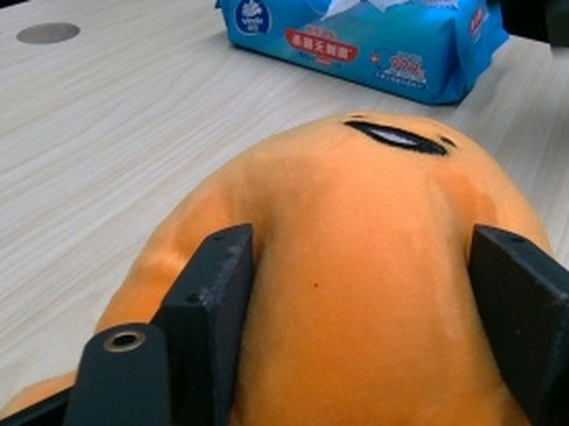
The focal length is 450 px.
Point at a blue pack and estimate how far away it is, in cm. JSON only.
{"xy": [412, 48], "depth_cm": 30.5}
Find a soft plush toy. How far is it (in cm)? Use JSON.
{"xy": [373, 398], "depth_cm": 7.9}
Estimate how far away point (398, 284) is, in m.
0.086
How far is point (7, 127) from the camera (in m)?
0.282
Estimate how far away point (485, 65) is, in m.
0.344
